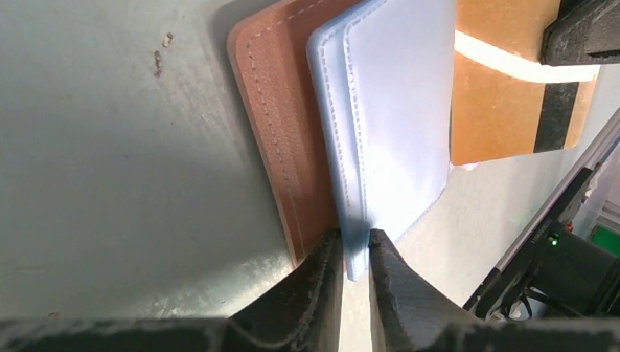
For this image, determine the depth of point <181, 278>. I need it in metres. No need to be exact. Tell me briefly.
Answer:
About 0.12 m.
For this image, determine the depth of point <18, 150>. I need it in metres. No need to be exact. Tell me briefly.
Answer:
About 0.08 m.
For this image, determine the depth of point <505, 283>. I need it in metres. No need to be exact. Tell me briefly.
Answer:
About 0.36 m.
